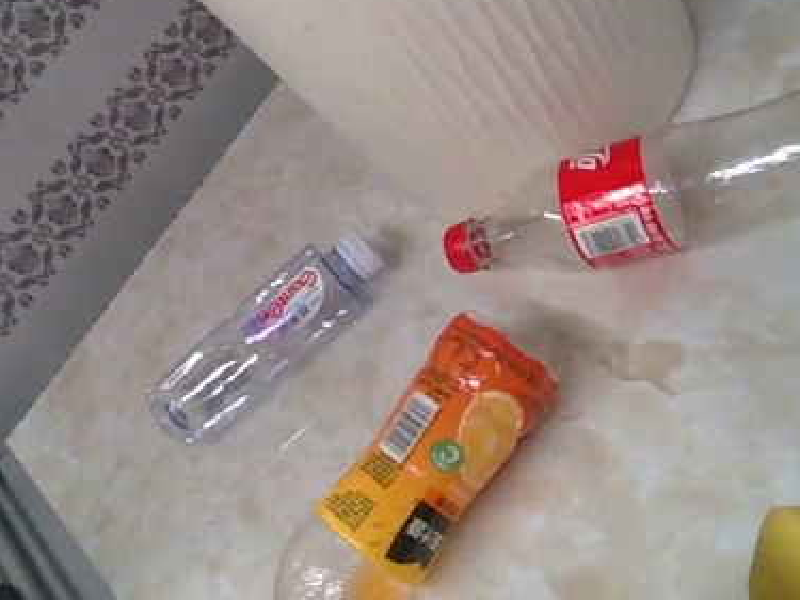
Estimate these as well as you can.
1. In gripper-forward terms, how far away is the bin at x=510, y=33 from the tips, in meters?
0.356 meters.
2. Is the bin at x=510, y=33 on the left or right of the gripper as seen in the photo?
Right.
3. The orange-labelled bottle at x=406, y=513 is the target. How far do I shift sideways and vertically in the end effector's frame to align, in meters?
Right by 0.031 meters, down by 0.212 meters.
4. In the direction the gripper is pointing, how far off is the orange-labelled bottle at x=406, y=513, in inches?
8.8 inches.
